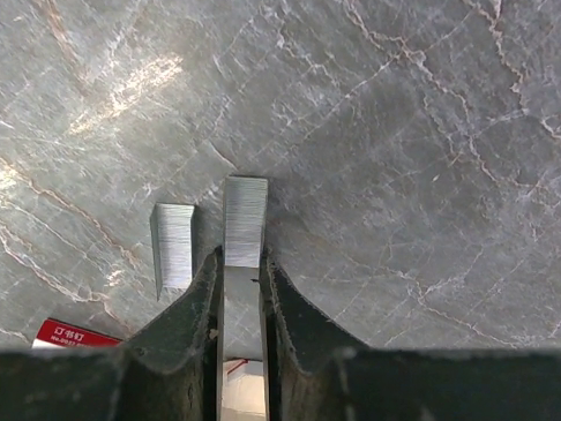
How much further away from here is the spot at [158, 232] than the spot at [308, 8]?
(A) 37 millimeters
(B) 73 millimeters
(A) 37 millimeters
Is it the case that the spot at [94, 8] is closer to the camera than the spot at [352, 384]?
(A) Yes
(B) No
(B) No
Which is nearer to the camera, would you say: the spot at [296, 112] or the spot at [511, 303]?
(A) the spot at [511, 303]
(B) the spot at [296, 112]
(B) the spot at [296, 112]
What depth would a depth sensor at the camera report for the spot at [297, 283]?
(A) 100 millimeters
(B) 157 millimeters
(B) 157 millimeters
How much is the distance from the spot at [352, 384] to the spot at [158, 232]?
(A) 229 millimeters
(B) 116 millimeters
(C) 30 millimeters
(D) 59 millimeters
(B) 116 millimeters
